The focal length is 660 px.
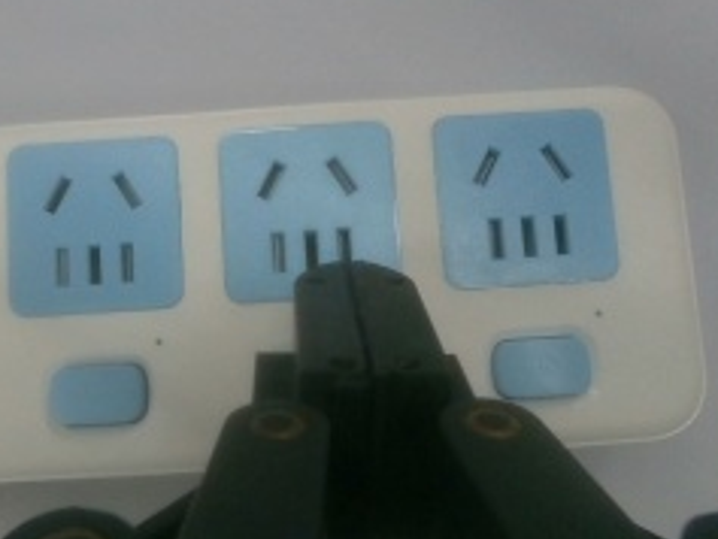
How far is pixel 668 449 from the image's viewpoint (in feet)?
0.528

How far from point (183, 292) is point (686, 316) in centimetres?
9.6

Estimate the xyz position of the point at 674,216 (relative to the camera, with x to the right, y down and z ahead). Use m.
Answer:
(0.060, -0.010, 0.134)

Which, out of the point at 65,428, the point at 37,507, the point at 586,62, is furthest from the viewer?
the point at 586,62

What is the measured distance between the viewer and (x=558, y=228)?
0.432ft

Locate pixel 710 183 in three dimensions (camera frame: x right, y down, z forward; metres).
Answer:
(0.085, -0.021, 0.169)

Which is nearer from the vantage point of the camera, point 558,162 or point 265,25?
point 558,162

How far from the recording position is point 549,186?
5.21 inches

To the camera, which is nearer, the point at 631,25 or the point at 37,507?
the point at 37,507

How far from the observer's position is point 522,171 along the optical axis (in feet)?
0.434

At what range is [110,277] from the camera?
12.2 centimetres

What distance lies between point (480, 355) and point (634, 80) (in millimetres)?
89

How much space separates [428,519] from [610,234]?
77 millimetres

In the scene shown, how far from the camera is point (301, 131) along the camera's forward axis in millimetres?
129

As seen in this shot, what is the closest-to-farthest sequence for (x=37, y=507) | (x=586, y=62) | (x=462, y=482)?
1. (x=462, y=482)
2. (x=37, y=507)
3. (x=586, y=62)

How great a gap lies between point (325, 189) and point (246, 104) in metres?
0.046

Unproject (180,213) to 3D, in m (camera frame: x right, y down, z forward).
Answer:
(-0.035, -0.011, 0.125)

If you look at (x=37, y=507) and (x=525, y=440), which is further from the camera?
(x=37, y=507)

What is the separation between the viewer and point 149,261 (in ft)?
0.405

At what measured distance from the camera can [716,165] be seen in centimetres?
17.0

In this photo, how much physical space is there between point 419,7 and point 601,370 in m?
0.098

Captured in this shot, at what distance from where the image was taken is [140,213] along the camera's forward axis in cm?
12.4

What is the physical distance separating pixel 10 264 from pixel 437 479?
0.093 meters
